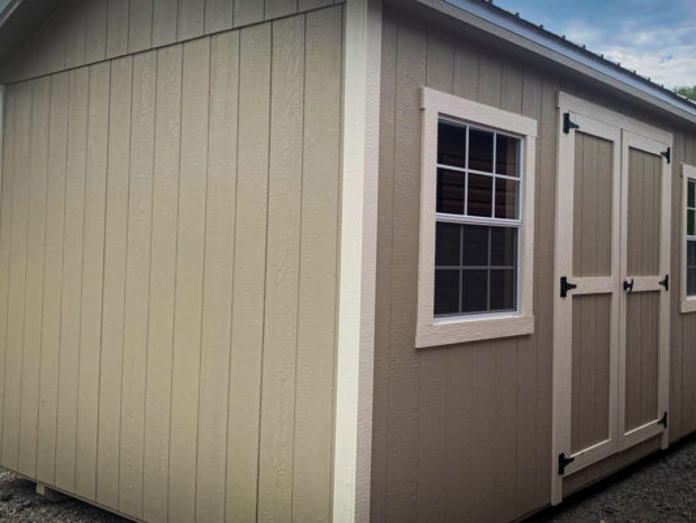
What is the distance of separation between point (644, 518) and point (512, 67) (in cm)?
271

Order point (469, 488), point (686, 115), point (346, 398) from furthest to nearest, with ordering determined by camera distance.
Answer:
point (686, 115) > point (469, 488) > point (346, 398)

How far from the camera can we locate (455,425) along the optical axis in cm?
340

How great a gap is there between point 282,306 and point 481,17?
1.61 m

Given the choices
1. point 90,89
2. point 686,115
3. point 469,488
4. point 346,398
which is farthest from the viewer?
point 686,115

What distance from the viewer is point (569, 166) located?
4.22 meters

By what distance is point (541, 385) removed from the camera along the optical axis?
402 centimetres

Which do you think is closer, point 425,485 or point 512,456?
point 425,485

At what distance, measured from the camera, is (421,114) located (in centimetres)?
317

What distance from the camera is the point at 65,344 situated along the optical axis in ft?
13.9

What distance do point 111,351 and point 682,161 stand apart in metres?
4.54

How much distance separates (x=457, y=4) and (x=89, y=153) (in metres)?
2.30

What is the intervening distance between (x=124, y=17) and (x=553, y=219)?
106 inches

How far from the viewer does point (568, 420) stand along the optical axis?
425 cm

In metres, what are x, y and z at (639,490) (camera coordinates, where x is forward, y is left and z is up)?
(4.63, -1.91, -1.51)

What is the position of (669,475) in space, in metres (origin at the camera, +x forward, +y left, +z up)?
(4.98, -2.28, -1.51)

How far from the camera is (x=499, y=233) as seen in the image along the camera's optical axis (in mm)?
3713

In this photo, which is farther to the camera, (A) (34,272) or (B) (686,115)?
(B) (686,115)

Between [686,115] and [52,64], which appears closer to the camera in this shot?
[52,64]

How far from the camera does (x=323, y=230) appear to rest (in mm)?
3022

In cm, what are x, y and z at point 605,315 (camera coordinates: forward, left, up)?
(466, -170, -36)

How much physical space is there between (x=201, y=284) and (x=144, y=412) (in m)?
0.82

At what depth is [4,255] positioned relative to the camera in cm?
468
